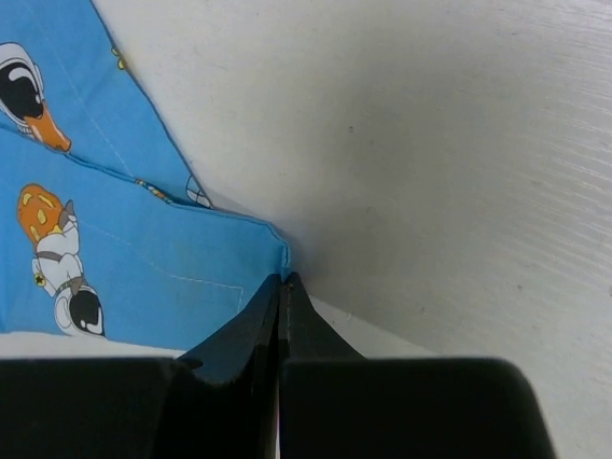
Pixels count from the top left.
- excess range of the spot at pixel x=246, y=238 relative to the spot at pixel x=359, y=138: 2.6 centimetres.
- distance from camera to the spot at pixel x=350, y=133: 12.3 centimetres.
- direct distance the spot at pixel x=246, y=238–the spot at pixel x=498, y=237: 8.0 centimetres.
